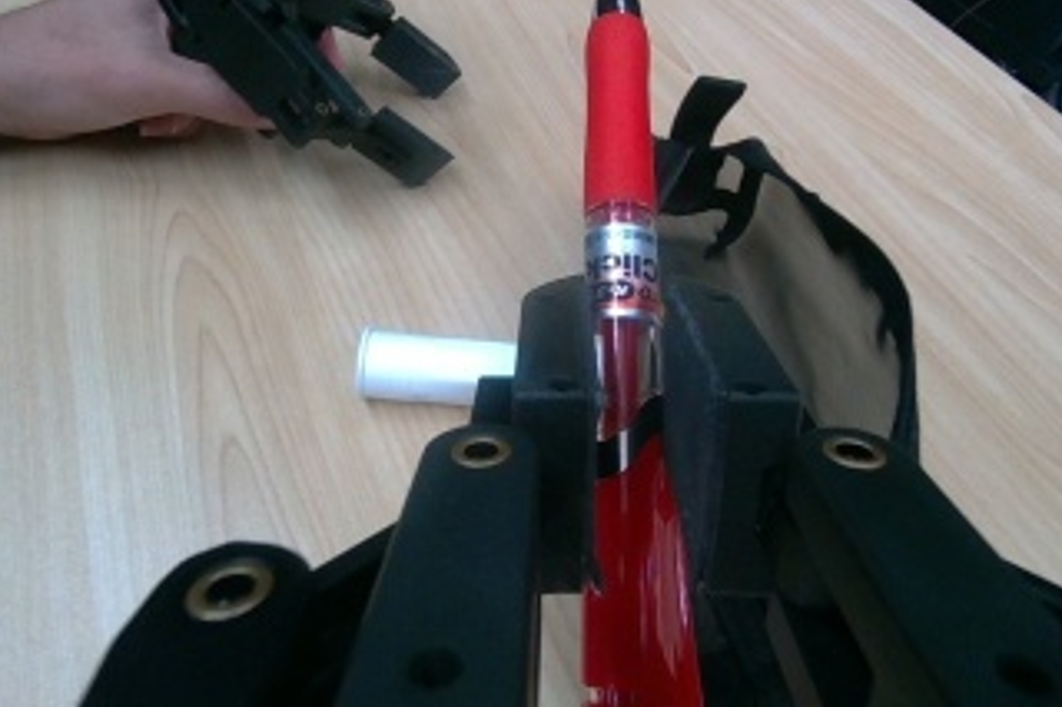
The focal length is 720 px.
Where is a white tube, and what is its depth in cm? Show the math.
Location: (433, 366)
Endpoints: (431, 404), (436, 338)
Apparent size = sqrt((436 - 431)**2 + (404 - 338)**2) = 66 px
Physical size ~ 2.4 cm
Distance = focal length * physical size / apparent size = 720 * 2.4 / 66 = 26.2 cm
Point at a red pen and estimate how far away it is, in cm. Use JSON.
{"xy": [615, 160], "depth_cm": 14.8}
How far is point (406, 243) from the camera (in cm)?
31.4
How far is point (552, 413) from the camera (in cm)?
7.8
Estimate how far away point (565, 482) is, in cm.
8.0
